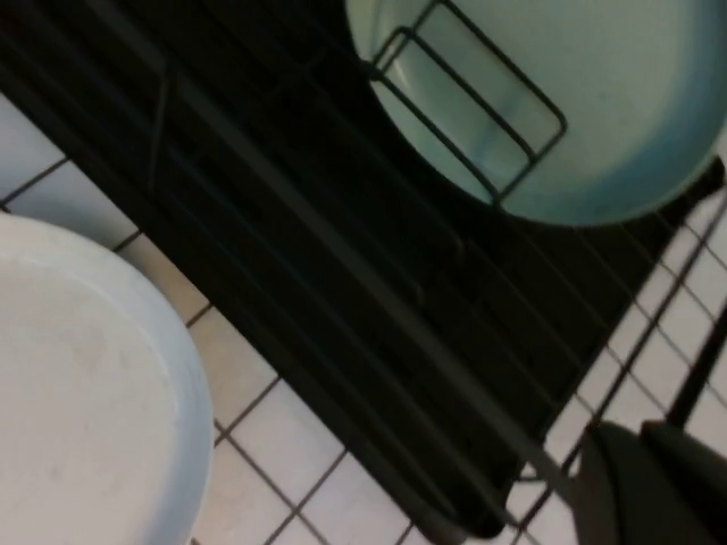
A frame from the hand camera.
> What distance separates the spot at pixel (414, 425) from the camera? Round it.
14 in
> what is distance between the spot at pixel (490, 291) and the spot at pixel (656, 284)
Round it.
5 in
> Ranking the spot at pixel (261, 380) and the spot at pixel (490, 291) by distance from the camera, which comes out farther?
the spot at pixel (490, 291)
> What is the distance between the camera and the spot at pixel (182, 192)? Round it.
13 in
